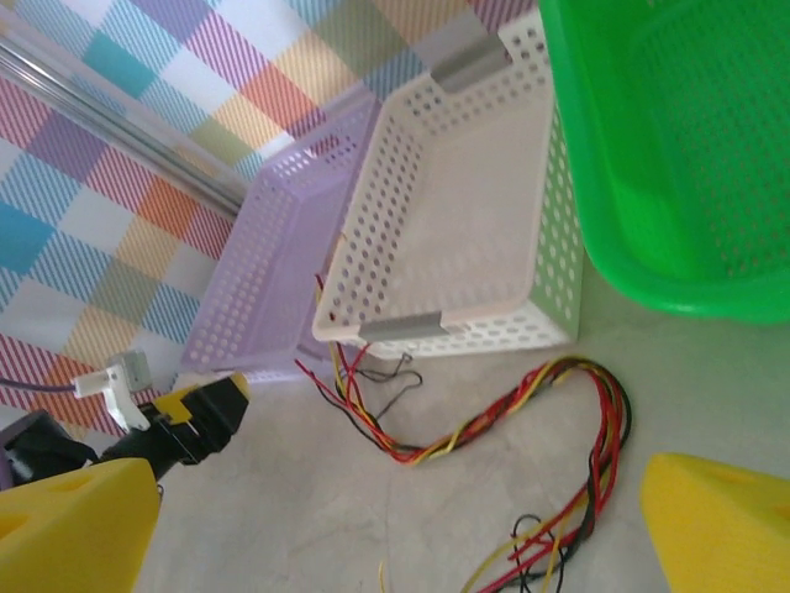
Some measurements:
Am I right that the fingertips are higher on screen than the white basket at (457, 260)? No
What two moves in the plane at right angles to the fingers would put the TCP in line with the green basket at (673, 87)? Right by 0.216 m, up by 0.055 m
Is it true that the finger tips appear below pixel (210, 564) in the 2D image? No
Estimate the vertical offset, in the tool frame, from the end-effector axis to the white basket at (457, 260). Down by 0.096 m
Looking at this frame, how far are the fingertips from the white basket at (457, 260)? Around 0.372 m
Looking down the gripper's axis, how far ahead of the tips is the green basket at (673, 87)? Around 0.338 m
